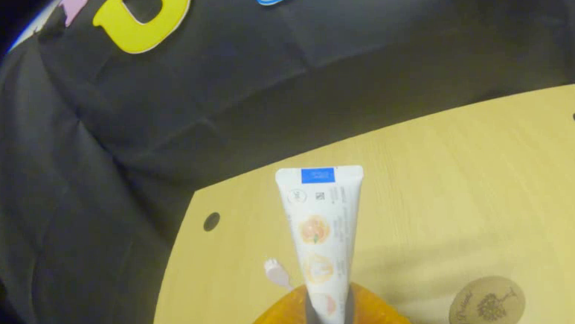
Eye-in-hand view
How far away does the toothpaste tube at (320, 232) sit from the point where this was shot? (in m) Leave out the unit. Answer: 0.094
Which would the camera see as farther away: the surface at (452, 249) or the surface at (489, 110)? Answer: surface at (489, 110)
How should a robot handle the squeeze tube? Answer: Grip it gently so that the contents aren't squeezed out.
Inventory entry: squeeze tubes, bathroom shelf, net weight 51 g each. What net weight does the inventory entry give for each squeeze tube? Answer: The entry gives a net weight of 51 g for each tube.
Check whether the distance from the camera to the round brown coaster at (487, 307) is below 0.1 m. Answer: No.
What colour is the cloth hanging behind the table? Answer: Black
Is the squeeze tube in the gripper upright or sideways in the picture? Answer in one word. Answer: Upright
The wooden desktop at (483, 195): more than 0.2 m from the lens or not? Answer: Yes.
